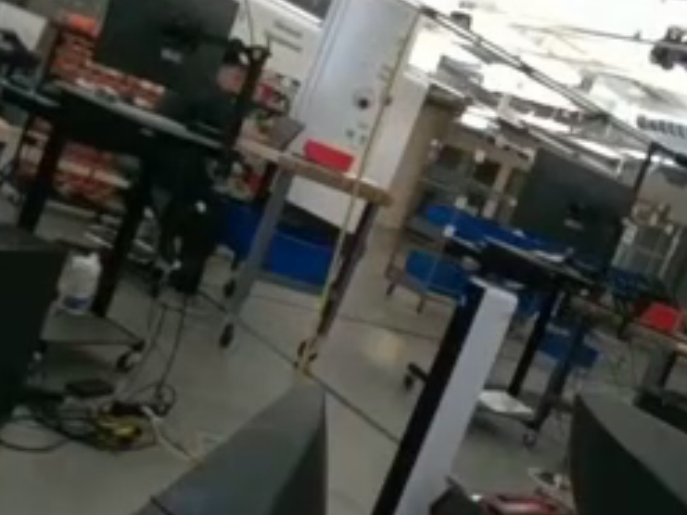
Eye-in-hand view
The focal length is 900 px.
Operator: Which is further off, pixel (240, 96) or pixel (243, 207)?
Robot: Pixel (243, 207).
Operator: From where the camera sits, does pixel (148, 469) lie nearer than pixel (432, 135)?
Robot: Yes.
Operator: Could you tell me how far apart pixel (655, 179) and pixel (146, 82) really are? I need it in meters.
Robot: 2.93 m.
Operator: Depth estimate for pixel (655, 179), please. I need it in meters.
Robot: 4.79 m.
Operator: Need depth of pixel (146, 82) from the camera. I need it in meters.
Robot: 3.02 m.
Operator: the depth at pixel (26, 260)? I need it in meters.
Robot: 2.19 m.
